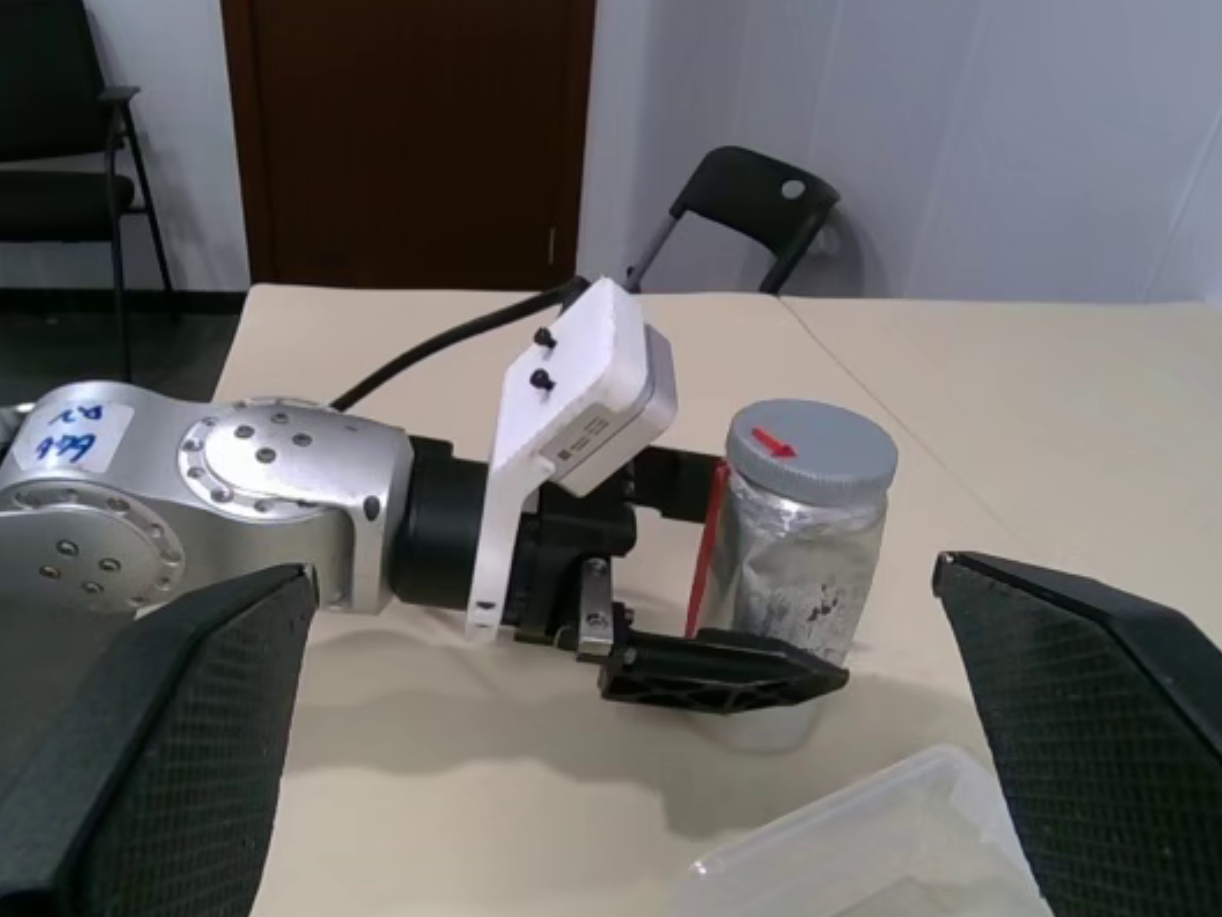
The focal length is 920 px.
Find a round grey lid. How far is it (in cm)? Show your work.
Pixel: (815, 452)
Edges: (727, 452), (896, 452)
Size in pixels = 896 - 727 = 169 px
True size: about 4.9 cm
Distance from the camera = focal length * true size / size in pixels = 920 * 4.9 / 169 = 26.7 cm
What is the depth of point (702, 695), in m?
0.27
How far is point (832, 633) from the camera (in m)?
0.28
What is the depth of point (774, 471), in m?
0.26
